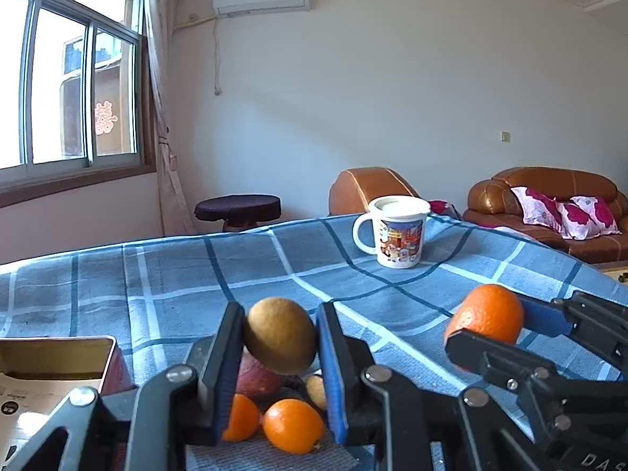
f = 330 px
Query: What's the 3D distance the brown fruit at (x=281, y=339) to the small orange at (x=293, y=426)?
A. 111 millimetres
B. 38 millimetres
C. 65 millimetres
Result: A.
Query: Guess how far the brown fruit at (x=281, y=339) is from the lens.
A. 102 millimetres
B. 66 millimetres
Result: A.
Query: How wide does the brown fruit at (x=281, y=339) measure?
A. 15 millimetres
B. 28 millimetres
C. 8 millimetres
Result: B.
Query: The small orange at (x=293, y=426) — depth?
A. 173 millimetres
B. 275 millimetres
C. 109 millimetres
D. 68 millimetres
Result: A.
